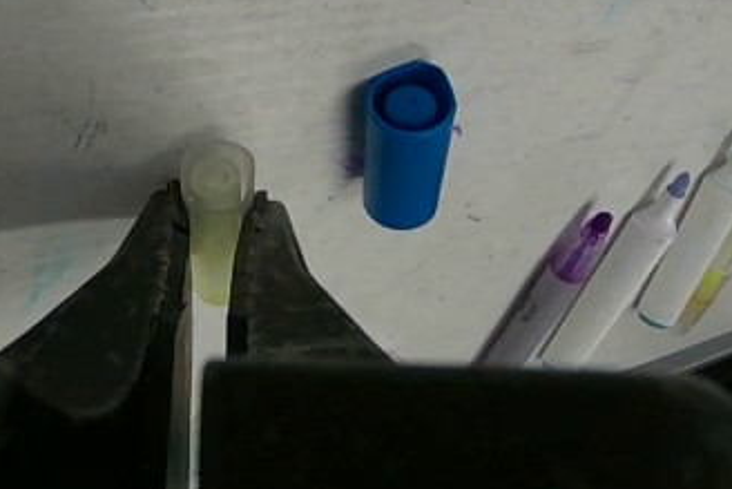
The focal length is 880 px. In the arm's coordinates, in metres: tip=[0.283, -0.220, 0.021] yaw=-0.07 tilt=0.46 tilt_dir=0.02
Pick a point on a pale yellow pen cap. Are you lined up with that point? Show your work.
Pale yellow pen cap: at (219, 186)
Where the gripper would land: (208, 187)
Offset right in the image ≈ -0.002 m
Offset up in the image ≈ 0.013 m
Image right, in the arm's axes = (cos(yaw), sin(yaw)) = (cos(-0.07), sin(-0.07)) = (0.998, -0.070)
Image up, in the arm's axes = (-sin(yaw), cos(yaw)) = (0.070, 0.998)
Move = offset right * image right + offset up * image up = -0.002 * (0.998, -0.070) + 0.013 * (0.070, 0.998) = (-0.001, 0.013) m
New position = tip + move = (0.283, -0.220) + (-0.001, 0.013) = (0.282, -0.207) m
Distance to move = sqrt((-0.001)^2 + 0.013^2) = 0.013 m
Lined up (within 0.02 m)? 0.013 < 0.02, so yes
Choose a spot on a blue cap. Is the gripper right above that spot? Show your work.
Blue cap: at (407, 146)
Where the gripper would land: (208, 187)
Offset right in the image ≈ 0.030 m
Offset up in the image ≈ 0.010 m
Image right, in the arm's axes = (cos(yaw), sin(yaw)) = (cos(-0.07), sin(-0.07)) = (0.998, -0.070)
Image up, in the arm's axes = (-sin(yaw), cos(yaw)) = (0.070, 0.998)
Move = offset right * image right + offset up * image up = 0.030 * (0.998, -0.070) + 0.010 * (0.070, 0.998) = (0.031, 0.008) m
New position = tip + move = (0.283, -0.220) + (0.031, 0.008) = (0.314, -0.212) m
Distance to move = sqrt(0.031^2 + 0.008^2) = 0.032 m
Lined up (within 0.02 m)? 0.032 >= 0.02, so no
